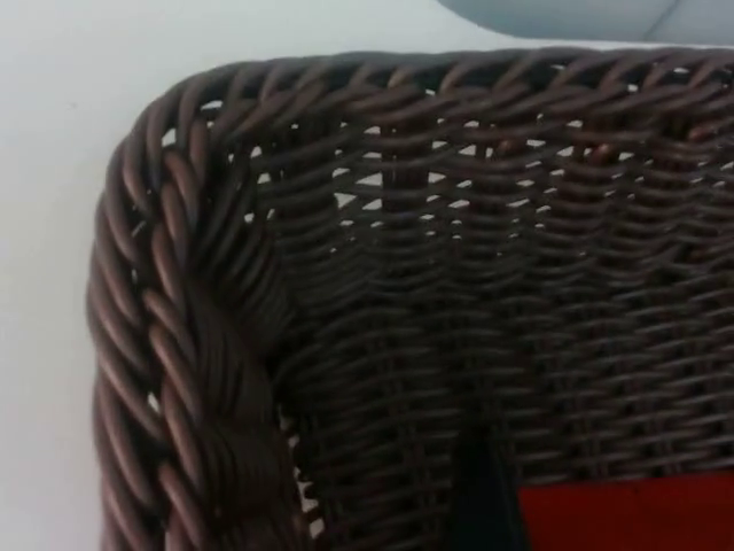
Q1. Camera-to-point (305, 177) range? No need to be exact.
A1. About 6 inches.

Q2. From the camera, how far is point (71, 141)? No need to be exact.
A2. About 8 inches.

Q3. If I drew a straight line from point (330, 325) to point (17, 344), how long would it be? No need to be exact.
A3. About 3 inches.

Q4. Depth to point (529, 459), please. No need to be exact.
A4. About 7 inches.

Q5. What's the z-distance of point (29, 117) from the camera? No need to be exact.
A5. About 8 inches.

Q6. Estimate the true distance between point (29, 117) and point (305, 177). No need to be exact.
A6. About 4 inches.

Q7. Taking 15 inches as the threshold, is point (515, 233) beyond it from the camera?
A7. No.

Q8. Camera-to-point (17, 344) range? No need to be exact.
A8. About 7 inches.

